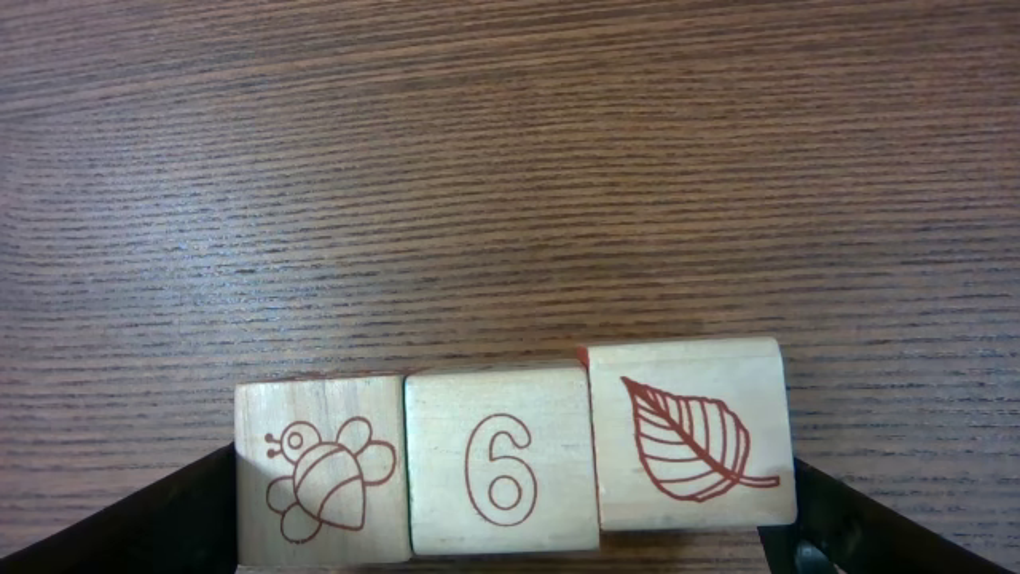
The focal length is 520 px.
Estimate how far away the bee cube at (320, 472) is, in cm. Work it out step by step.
Real size ≈ 2.8 cm
Endpoints: (237, 476), (404, 468)
Apparent size = sqrt((404 - 237)^2 + (476 - 468)^2) = 167 px
Distance = focal length * real size / apparent size = 520 * 2.8 / 167 = 8.7 cm
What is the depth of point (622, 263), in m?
0.115
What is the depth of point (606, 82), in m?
0.120
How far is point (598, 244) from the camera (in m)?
0.116
